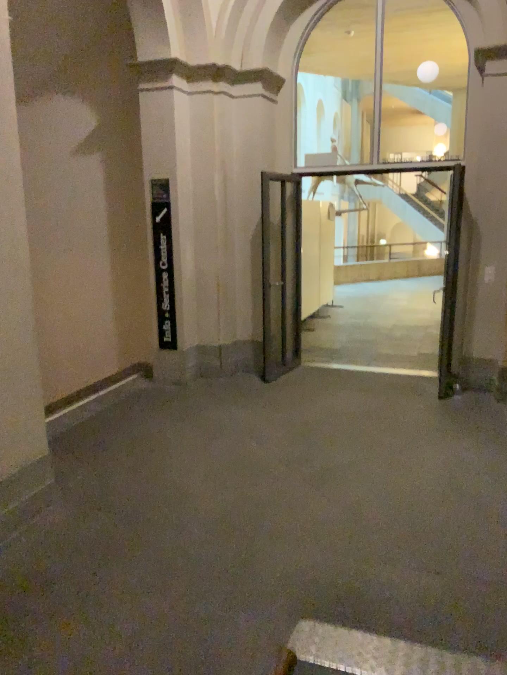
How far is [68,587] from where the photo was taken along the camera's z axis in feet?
8.85

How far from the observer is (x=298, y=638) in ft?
7.64

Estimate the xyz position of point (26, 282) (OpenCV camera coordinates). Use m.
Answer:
(-1.27, -0.30, 3.15)

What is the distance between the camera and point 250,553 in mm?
2939

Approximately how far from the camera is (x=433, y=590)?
2.64 m

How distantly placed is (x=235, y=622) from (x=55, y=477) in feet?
6.04

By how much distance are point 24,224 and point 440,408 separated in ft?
12.1

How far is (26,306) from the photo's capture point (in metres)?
3.15

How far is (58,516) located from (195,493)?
32.5 inches

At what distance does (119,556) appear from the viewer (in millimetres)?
2936

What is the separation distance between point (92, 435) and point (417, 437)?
2575mm

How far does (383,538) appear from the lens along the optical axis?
307 centimetres

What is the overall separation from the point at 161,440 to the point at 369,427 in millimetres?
1693

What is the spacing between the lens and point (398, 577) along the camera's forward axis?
8.98ft

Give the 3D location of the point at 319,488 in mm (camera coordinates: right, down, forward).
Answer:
(419, 984, 3637)

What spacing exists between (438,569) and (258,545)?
92cm

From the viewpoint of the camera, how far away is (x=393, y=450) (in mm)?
4172

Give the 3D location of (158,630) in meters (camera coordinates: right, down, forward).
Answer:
(-0.41, 1.26, 2.41)
